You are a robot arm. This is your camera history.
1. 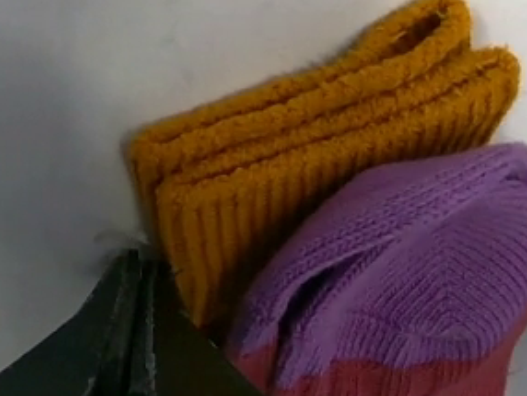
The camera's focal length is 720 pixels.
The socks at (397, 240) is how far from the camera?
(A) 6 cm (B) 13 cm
B
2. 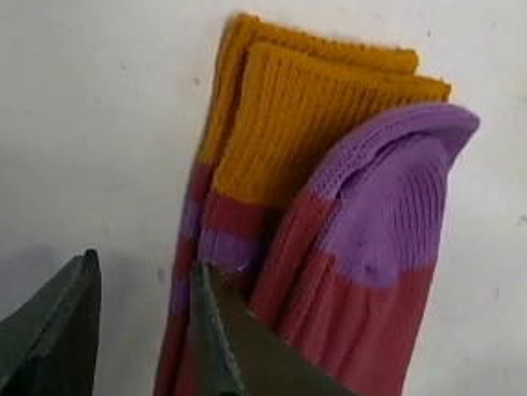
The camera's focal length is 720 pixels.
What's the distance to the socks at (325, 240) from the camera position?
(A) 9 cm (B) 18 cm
B
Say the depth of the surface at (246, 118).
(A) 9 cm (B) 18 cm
B
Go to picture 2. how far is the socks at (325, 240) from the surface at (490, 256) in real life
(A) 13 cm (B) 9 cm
A
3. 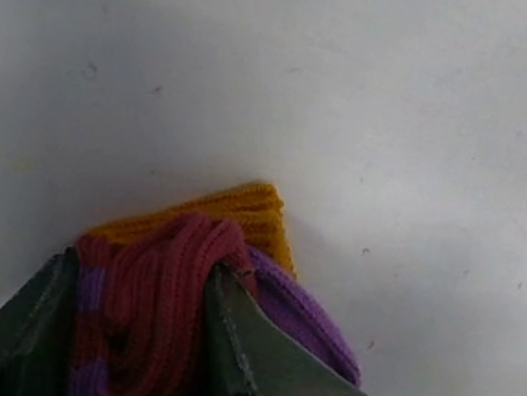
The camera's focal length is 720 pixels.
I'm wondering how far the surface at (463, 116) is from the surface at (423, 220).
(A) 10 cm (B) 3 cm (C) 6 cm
B
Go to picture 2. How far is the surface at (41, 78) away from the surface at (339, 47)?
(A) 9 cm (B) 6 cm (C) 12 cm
A
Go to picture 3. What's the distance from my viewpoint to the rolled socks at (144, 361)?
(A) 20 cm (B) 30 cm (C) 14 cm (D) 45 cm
C
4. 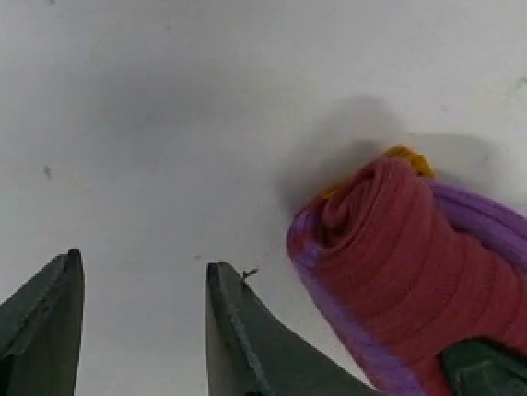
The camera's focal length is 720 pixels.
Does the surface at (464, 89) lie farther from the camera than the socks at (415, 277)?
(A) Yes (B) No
A
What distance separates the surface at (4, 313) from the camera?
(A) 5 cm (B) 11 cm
B
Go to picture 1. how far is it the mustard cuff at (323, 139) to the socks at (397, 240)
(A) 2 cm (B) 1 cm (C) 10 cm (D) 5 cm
A
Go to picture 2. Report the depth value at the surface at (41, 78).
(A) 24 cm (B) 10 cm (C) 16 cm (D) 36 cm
C
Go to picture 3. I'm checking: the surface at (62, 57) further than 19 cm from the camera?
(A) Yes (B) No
B
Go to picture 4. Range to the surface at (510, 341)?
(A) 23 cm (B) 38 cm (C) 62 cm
A
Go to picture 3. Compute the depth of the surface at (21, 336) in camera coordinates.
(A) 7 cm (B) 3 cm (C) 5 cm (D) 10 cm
D
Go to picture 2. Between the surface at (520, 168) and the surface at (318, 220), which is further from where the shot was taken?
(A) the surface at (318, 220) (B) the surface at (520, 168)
B
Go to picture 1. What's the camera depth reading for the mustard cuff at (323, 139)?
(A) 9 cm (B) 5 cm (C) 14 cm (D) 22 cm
C
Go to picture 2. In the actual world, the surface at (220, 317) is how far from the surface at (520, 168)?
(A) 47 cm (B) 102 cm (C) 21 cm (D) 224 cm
C
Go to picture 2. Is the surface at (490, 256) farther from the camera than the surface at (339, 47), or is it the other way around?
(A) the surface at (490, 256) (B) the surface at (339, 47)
A
